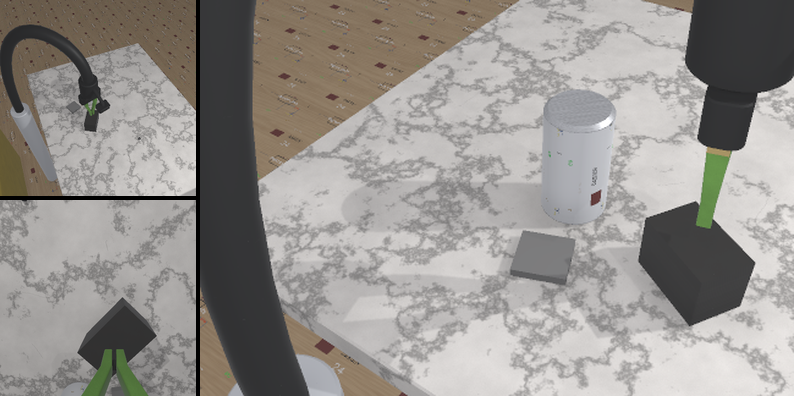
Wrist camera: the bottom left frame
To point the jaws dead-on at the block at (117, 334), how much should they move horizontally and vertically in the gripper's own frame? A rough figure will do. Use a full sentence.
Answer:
Getting the TCP in line with the block at (117, 334) takes 0.00 meters right and 0.01 meters up.
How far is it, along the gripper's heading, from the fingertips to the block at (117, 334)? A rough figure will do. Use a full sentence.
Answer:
The approach depth from the fingertips to the block at (117, 334) is about 0.02 meters.
